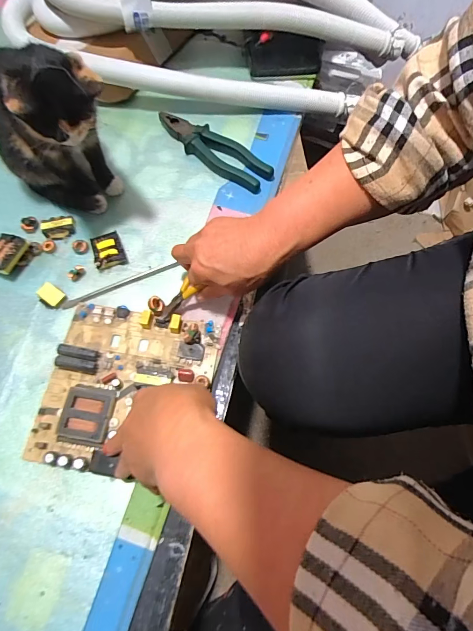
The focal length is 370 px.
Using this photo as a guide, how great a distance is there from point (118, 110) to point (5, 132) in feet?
0.732

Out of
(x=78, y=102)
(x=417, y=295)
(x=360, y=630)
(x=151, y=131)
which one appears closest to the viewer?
(x=360, y=630)

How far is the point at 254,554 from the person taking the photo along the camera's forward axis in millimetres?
177

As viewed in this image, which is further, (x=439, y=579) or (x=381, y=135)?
(x=381, y=135)

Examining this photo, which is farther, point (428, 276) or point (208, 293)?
point (208, 293)

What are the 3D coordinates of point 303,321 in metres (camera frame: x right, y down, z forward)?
(0.050, 0.004, 0.274)

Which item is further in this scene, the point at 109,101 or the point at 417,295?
the point at 109,101

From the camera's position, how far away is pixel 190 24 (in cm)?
54.5

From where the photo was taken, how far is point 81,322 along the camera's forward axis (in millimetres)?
444

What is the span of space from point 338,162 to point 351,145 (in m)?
0.016

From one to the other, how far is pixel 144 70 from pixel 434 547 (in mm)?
622

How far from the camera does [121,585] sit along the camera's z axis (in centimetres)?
34.5

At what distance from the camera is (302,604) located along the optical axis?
15.8 cm

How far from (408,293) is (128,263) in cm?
34.5

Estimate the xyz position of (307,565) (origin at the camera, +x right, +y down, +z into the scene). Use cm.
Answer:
(3.2, 11.1, 16.2)

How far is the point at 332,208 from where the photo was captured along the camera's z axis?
32.7cm

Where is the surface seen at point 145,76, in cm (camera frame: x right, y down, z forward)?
(-13.2, -34.6, 52.8)

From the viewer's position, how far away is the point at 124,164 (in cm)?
54.1

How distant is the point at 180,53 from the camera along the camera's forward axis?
63.4 centimetres

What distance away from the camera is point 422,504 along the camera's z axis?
0.566 feet

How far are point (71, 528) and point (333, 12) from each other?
76.6 cm

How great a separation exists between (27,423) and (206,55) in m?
0.637

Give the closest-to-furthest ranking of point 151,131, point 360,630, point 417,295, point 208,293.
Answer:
point 360,630, point 417,295, point 208,293, point 151,131
